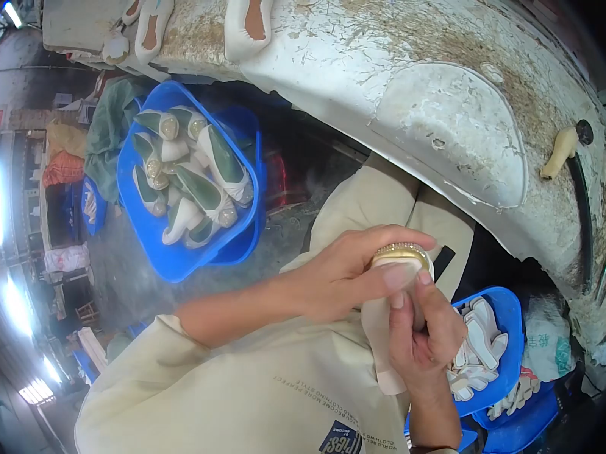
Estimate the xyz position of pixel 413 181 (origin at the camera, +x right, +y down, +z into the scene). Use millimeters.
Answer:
(213, -87, 404)

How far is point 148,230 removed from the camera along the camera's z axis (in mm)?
758

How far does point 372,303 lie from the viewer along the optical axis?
0.721 ft

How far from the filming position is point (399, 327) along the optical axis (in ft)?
0.601

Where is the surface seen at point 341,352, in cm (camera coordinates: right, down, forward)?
(5.2, 15.8, 26.2)

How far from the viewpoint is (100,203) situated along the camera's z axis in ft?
5.860

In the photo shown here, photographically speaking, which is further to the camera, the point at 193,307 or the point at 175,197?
the point at 175,197

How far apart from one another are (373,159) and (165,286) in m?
1.779

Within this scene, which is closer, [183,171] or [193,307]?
[193,307]

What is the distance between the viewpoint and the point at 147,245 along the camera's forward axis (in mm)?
755

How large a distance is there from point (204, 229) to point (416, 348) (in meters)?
0.670

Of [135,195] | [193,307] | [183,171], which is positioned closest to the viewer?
[193,307]

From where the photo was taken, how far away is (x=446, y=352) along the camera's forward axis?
14.5 centimetres

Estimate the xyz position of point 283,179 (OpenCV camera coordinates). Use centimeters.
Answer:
(-7.0, -16.9, 82.1)

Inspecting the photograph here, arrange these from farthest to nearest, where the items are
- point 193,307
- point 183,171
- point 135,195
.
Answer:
point 135,195
point 183,171
point 193,307

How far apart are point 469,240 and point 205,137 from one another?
0.635 metres

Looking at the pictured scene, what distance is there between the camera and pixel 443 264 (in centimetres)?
32.5

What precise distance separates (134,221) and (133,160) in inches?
9.71

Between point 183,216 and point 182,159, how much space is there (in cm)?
19.0

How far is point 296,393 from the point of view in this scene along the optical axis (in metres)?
0.174

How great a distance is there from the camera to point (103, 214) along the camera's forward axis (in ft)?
6.087

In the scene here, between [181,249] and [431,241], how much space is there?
81.1 cm
